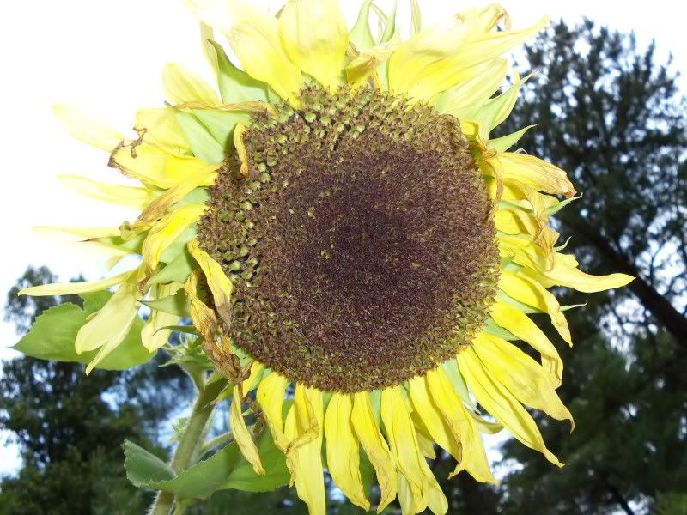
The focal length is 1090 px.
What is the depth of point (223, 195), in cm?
58.0
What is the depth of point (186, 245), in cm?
58.3
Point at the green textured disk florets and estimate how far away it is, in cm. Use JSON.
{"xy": [353, 241], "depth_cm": 56.9}
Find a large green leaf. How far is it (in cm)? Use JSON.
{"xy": [208, 471], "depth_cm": 59.4}
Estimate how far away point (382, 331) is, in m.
0.597
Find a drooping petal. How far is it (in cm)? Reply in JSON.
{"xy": [451, 52], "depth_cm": 57.7}
